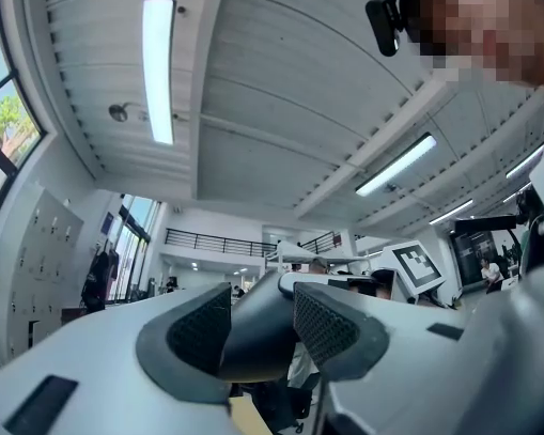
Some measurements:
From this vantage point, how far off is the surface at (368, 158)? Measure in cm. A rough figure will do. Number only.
169

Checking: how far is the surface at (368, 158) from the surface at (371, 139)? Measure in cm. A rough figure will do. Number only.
23

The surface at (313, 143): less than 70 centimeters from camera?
no

